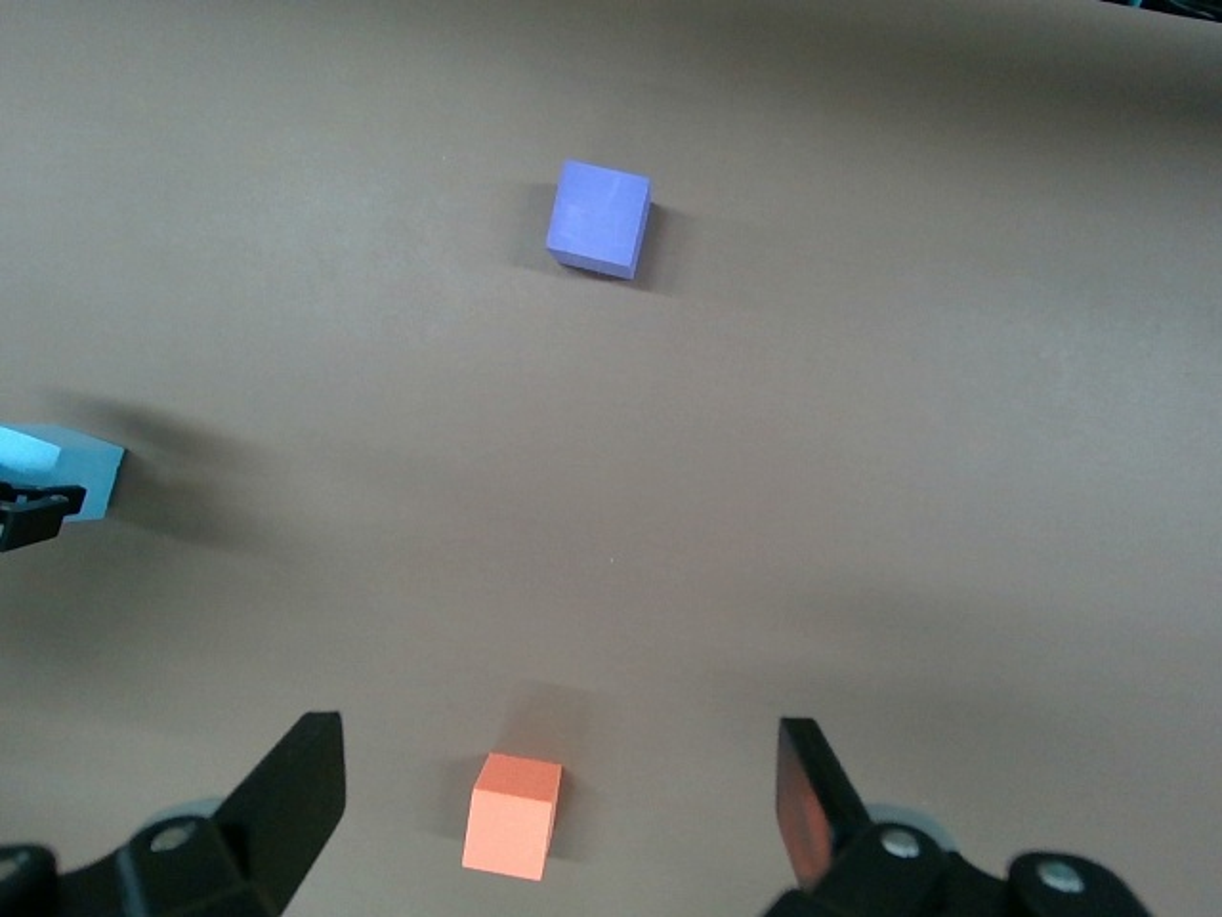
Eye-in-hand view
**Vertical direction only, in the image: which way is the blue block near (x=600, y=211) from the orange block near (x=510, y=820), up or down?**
Up

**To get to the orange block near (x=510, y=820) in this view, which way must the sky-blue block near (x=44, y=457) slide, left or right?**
Right

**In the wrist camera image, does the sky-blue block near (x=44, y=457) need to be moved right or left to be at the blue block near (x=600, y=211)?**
Right

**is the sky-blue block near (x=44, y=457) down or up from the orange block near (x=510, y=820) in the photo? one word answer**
Up

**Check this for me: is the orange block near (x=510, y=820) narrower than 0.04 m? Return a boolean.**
False

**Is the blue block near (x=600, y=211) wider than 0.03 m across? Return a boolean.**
True

